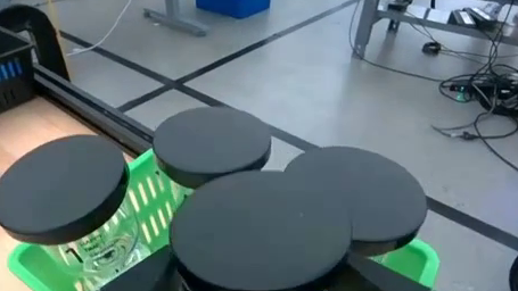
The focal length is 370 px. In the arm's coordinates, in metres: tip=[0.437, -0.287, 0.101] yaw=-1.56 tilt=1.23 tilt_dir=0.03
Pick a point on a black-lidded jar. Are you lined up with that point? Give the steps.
Black-lidded jar: pixel (262, 235)
Where the gripper would land if lowered vertically: (251, 259)
Error right in the image ≈ 0.001 m
Error up in the image ≈ -0.012 m (as if seen from straight overhead; perspective puts the point's pixel above the landing spot)
Image right, in the arm's axes = (cos(yaw), sin(yaw)) = (cos(-1.56), sin(-1.56)) = (0.011, -1.000)
Image up, in the arm's axes = (-sin(yaw), cos(yaw)) = (1.000, 0.011)
Move = error right × image right + error up × image up = 0.001 × (0.011, -1.000) + (-0.012) × (1.000, 0.011) = (-0.012, -0.001) m
New position = tip + move = (0.437, -0.287) + (-0.012, -0.001) = (0.425, -0.288) m
Length of the move = √((-0.012)² + (-0.001)²) = 0.012 m
Lined up (within 0.02 m)? 0.012 < 0.02, so yes
